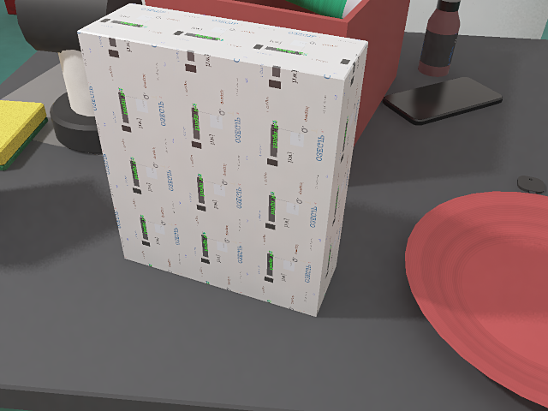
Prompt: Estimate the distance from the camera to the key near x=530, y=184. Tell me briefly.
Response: The depth at the key near x=530, y=184 is 54.7 cm.

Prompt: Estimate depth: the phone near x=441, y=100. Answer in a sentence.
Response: The range from the camera to the phone near x=441, y=100 is 68.0 cm.

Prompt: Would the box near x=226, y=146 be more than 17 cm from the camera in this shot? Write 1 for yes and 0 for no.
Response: 1

